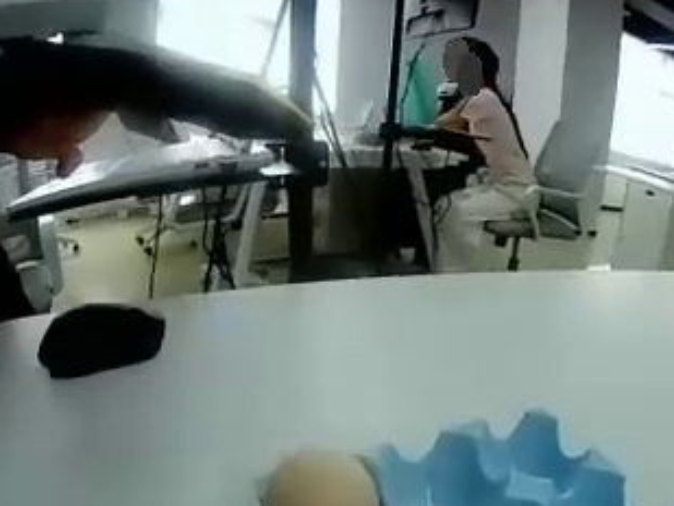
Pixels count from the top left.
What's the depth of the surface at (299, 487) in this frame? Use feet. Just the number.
0.4
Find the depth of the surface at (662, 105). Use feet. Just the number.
15.1
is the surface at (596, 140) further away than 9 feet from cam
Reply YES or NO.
YES
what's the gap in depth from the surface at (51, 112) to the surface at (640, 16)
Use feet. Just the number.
12.6
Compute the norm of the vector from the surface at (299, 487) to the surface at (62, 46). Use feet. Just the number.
0.7
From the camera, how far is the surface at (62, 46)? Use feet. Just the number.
0.6
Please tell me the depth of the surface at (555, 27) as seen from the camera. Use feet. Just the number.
11.3
